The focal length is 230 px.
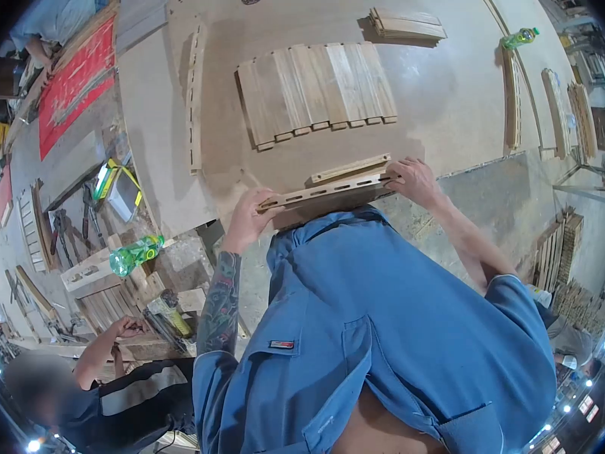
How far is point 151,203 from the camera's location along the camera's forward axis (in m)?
0.568

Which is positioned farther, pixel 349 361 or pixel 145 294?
pixel 145 294

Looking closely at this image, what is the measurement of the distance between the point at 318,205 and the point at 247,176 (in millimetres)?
183

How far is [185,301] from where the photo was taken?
2.073 feet

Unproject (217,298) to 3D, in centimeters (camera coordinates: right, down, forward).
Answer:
(-15.4, 12.7, 38.3)

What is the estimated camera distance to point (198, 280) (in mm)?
674

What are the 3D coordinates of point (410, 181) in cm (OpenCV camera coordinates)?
(21.8, -9.2, 43.0)

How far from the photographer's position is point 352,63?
0.473m

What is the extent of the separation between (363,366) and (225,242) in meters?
0.349

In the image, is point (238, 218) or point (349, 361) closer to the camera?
point (349, 361)

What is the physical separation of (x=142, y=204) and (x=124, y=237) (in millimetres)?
174

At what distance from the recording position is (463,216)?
367 mm

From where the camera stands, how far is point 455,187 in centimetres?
148.1

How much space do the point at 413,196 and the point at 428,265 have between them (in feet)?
0.564

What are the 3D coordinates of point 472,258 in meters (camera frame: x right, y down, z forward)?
(0.306, 0.057, 0.333)

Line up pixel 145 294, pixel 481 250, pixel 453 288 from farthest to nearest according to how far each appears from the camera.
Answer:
1. pixel 145 294
2. pixel 481 250
3. pixel 453 288

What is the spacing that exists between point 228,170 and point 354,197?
0.303 meters

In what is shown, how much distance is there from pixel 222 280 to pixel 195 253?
30.5cm

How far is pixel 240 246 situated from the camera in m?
0.425

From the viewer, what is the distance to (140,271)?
616 mm

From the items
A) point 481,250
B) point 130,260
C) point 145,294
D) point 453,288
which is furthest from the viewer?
point 145,294

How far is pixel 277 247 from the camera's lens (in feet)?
1.963
